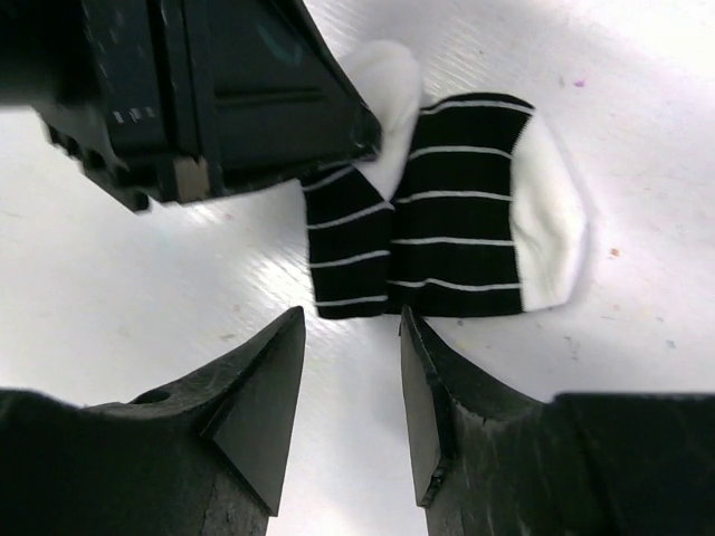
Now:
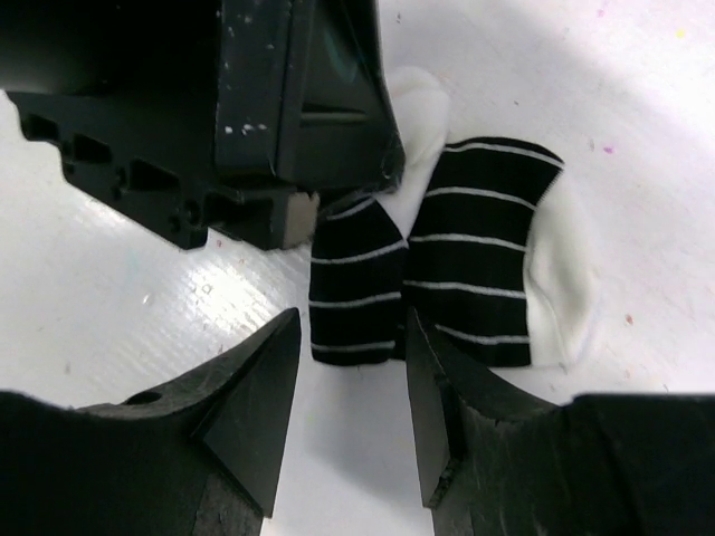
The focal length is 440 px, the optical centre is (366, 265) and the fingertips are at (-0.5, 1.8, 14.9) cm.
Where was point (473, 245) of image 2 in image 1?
[453, 199]
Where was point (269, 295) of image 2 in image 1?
[273, 258]
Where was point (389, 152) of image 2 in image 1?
[357, 123]
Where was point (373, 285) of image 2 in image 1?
[359, 244]
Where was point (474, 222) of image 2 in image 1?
[452, 178]
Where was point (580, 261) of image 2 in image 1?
[557, 203]
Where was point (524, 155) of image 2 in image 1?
[494, 107]
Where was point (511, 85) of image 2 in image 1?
[476, 37]
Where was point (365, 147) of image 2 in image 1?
[327, 121]
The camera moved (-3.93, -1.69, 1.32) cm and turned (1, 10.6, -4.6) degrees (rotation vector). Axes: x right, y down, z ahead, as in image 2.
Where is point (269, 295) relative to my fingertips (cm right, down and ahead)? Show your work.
Match in image 1: (273, 258)
Lens distortion: small
Without the rotation = (273, 258) rotated by (-1, -10.6, 4.6) degrees = (184, 254)
Shift in x = 184 - 269 = -85 px
Pixels from centre = 184 - 366 = -182 px
Depth = (focal length * move right - pixels from centre * move ahead) / shift = (440 * (-3.93) - (-182) * 1.32) / (-85) = (-1729.2 - (-240.24)) / (-85) = -1488.96 / (-85) = 17.5 cm
Right of the camera = (x - centre x) * depth / focal length = (269 - 366) * 17.5 / 440 = -3.9 cm
Down from the camera = (y - centre y) * depth / focal length = (295 - 265) * 17.5 / 440 = 1.2 cm
From the fingertips = (right, down, depth) - fingertips = (-3.9, 1.2, 17.5) - (-0.5, 1.8, 14.9) = (-3.4, -0.6, 2.6) cm
Is that point where the fingertips would close? no
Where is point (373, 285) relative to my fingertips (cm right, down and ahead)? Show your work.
Match in image 1: (359, 244)
Lens distortion: small
Without the rotation = (359, 244) rotated by (-1, -10.6, 4.6) degrees = (278, 248)
Shift in x = 278 - 373 = -95 px
Pixels from centre = 278 - 366 = -88 px
Depth = (focal length * move right - pixels from centre * move ahead) / shift = (440 * (-3.93) - (-88) * 1.32) / (-95) = (-1729.2 - (-116.16)) / (-95) = -1613.04 / (-95) = 17.0 cm
Right of the camera = (x - centre x) * depth / focal length = (373 - 366) * 17.0 / 440 = 0.3 cm
Down from the camera = (y - centre y) * depth / focal length = (285 - 265) * 17.0 / 440 = 0.8 cm
From the fingertips = (right, down, depth) - fingertips = (0.3, 0.8, 17.0) - (-0.5, 1.8, 14.9) = (0.8, -1.0, 2.1) cm
Is that point where the fingertips would close? no
